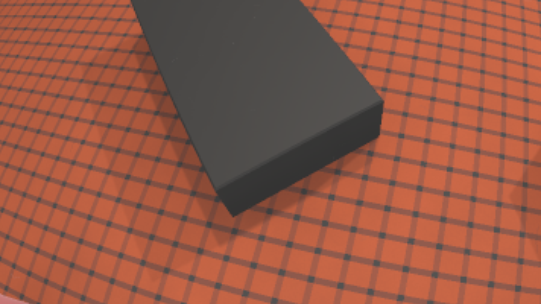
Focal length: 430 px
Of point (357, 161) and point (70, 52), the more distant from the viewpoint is point (70, 52).
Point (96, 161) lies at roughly 20.4 cm from the camera.
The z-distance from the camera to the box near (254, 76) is 17.5 cm.
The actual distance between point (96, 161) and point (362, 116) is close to 12.9 cm.
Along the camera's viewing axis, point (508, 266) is 15.0 cm out.
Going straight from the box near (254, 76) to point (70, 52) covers 14.1 cm.
